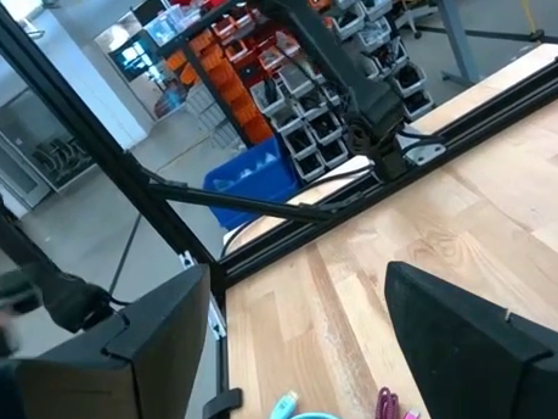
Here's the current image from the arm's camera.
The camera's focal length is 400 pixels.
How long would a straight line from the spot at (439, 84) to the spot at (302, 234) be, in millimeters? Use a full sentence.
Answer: From the spot at (439, 84) to the spot at (302, 234) it is 2441 mm.
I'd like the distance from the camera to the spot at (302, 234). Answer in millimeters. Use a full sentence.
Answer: The camera sees the spot at (302, 234) at a depth of 676 mm.
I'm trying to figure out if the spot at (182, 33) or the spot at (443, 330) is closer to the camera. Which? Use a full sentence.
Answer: For the spot at (182, 33) versus the spot at (443, 330), closer to the camera is the spot at (443, 330).
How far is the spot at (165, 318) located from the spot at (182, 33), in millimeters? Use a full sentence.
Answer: Between the spot at (165, 318) and the spot at (182, 33), the distance is 2553 mm.
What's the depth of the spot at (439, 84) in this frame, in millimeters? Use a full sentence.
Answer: Relative to the camera, the spot at (439, 84) sits at a depth of 2701 mm.
